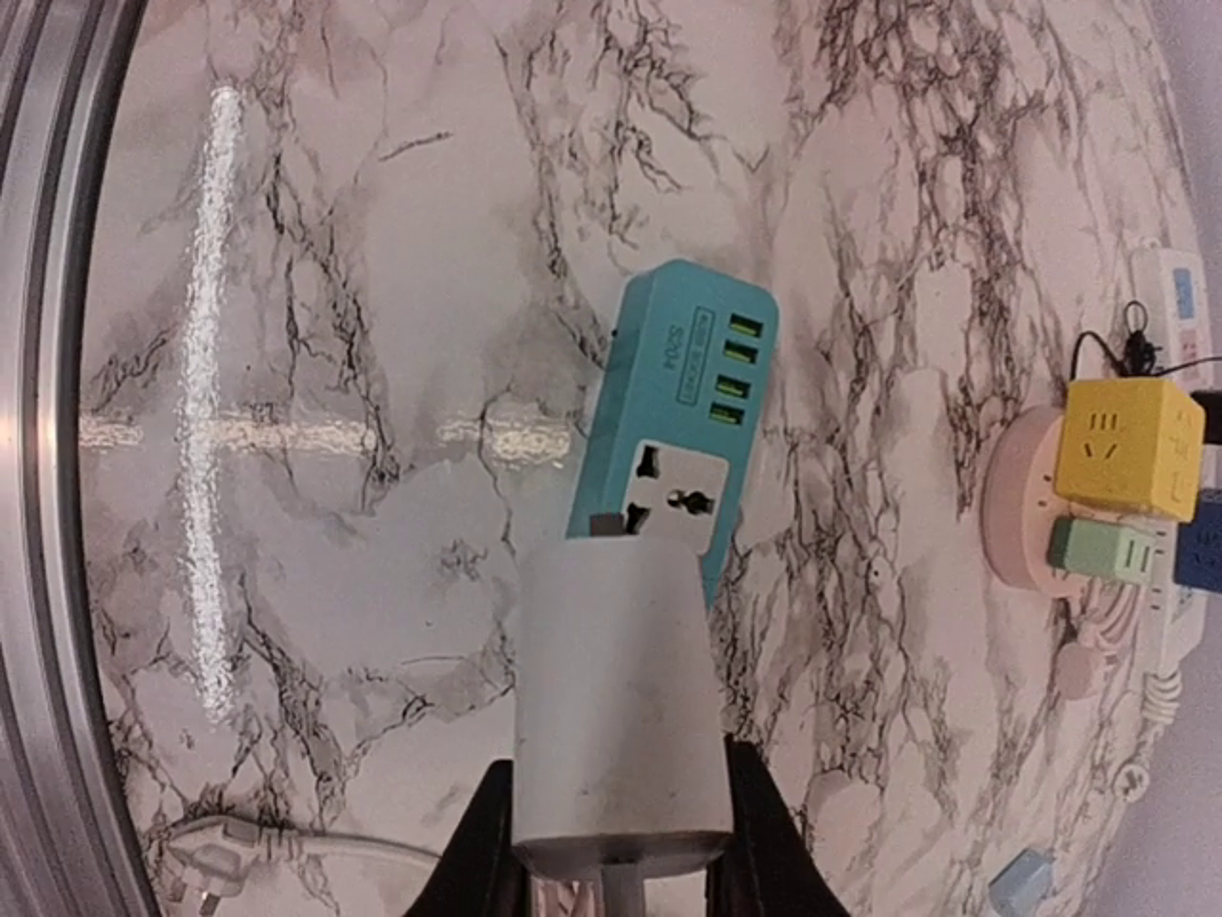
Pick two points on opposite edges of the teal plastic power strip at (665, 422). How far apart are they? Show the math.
Physical size ≈ 5.4 cm
Edge pixels: (598, 406), (750, 444)
Size in pixels = √((750 - 598)² + (444 - 406)²) = 157 px
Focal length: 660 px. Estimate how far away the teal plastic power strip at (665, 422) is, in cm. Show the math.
Depth = focal length × physical size / size in pixels = 660 × 5.4 / 157 = 22.7 cm
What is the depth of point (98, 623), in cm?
19.2
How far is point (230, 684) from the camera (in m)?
0.208
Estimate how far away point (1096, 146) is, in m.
0.317
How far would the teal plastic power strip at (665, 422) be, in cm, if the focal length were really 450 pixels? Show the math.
Depth = focal length × physical size / size in pixels = 450 × 5.4 / 157 = 15.5 cm
